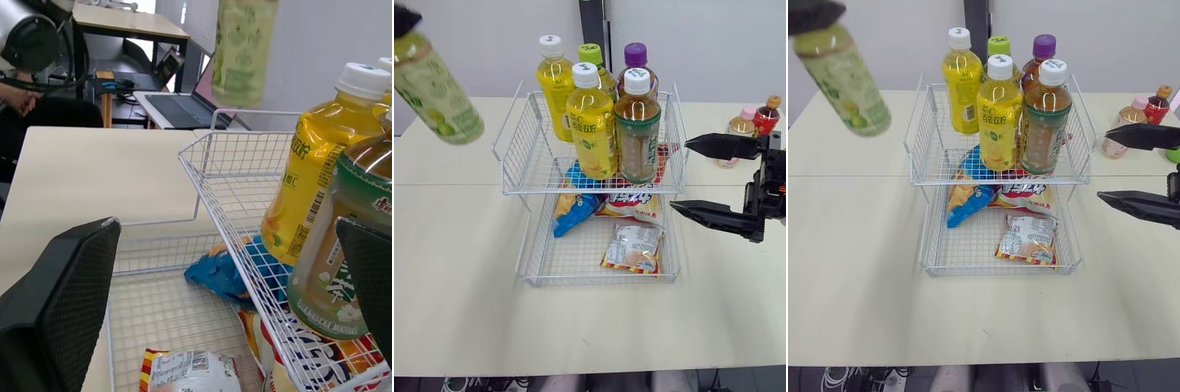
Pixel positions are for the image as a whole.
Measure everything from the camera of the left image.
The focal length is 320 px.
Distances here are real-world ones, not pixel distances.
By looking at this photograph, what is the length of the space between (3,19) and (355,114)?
0.324 m

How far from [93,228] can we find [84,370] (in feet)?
0.110

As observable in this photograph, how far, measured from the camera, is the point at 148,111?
119.1 cm

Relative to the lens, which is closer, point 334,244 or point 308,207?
point 334,244

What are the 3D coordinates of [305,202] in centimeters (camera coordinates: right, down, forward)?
(7.7, 0.5, 22.4)

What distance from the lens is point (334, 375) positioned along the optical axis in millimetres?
236

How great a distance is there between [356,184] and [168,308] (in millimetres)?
281

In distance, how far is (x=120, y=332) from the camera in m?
0.342

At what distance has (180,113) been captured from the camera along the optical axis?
121.0 cm

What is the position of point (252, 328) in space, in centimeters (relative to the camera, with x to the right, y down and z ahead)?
(5.6, 13.2, 31.6)

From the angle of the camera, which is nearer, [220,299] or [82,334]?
[82,334]

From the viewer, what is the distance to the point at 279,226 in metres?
0.246

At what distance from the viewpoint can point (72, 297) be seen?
68mm

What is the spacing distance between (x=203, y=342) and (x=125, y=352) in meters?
0.082

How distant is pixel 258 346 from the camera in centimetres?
30.4

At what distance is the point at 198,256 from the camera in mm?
445

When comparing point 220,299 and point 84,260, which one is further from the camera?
point 220,299

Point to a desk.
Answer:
(66, 188)
